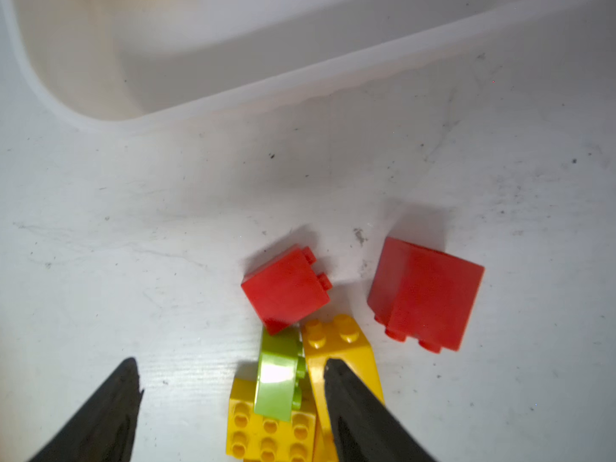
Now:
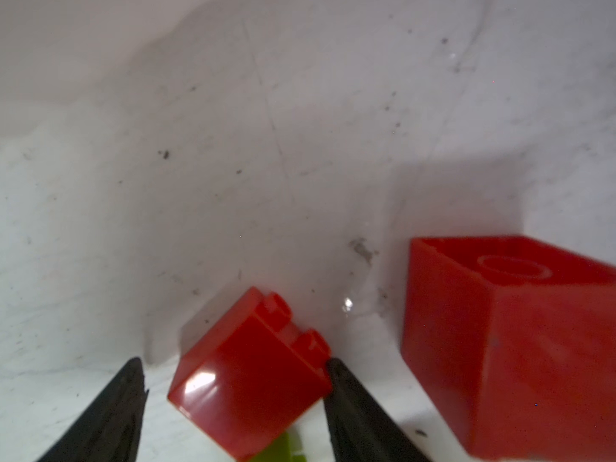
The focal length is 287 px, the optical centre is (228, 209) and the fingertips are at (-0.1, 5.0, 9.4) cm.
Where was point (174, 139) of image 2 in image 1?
[278, 150]
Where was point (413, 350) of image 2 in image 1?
[373, 294]
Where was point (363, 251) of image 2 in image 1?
[360, 236]
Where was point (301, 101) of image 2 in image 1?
[347, 151]
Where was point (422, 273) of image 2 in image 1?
[387, 252]
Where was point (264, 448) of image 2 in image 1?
[287, 324]
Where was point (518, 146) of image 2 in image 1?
[449, 206]
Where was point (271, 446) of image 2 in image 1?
[290, 326]
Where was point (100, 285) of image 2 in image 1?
[213, 213]
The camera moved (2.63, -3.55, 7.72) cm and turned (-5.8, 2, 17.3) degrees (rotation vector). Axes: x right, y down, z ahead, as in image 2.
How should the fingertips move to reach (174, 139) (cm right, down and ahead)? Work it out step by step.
Same point in image 1: (278, 150)
Lens distortion: small
With the camera's turn undone = (278, 150) rotated by (5.8, -2, -17.3) degrees = (244, 109)
Shift in x = 244 - 174 = 70 px
Pixels from centre = 244 - 228 = 16 px
Depth = (focal length * move right - pixels from centre * move ahead) / shift = (287 * 2.63 - 16 * 7.72) / 70 = (754.81 - 123.52) / 70 = 631.29 / 70 = 9.0 cm
Right of the camera = (x - centre x) * depth / focal length = (174 - 228) * 9.0 / 287 = -1.7 cm
Down from the camera = (y - centre y) * depth / focal length = (139 - 209) * 9.0 / 287 = -2.2 cm
From the fingertips = (right, down, depth) - fingertips = (-1.7, -2.2, 9.0) - (-0.1, 5.0, 9.4) = (-1.6, -7.2, -0.4) cm
Is that point where the fingertips would close? no
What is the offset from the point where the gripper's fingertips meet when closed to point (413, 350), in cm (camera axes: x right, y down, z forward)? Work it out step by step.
Same point in image 1: (373, 294)
Lens distortion: small
With the camera's turn undone = (373, 294) rotated by (5.8, -2, -17.3) degrees = (372, 219)
Shift in y = 219 - 350 = -131 px
Pixels from centre = 219 - 209 = 10 px
Depth = (focal length * move down - pixels from centre * move ahead) / shift = (287 * (-3.55) - 10 * 7.72) / (-131) = (-1018.85 - 77.2) / (-131) = -1096.05 / (-131) = 8.4 cm
Right of the camera: about 5.4 cm
Down from the camera: about 3.9 cm
From the fingertips = (right, down, depth) - fingertips = (5.4, 3.9, 8.4) - (-0.1, 5.0, 9.4) = (5.5, -1.1, -1.0) cm
Is that point where the fingertips would close? no
